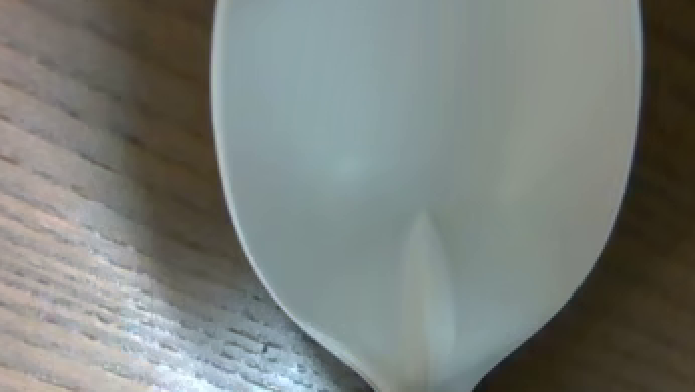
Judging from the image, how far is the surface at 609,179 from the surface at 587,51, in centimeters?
I'd say 1.4 centimeters.
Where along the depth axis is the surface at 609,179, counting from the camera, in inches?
Roughly 2.7 inches.
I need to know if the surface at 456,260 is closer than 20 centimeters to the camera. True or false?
True
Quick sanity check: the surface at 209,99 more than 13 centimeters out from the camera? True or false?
False
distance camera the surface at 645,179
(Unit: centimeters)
Looks like 7.0 centimeters.
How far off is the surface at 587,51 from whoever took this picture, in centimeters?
I'd say 6.3 centimeters.
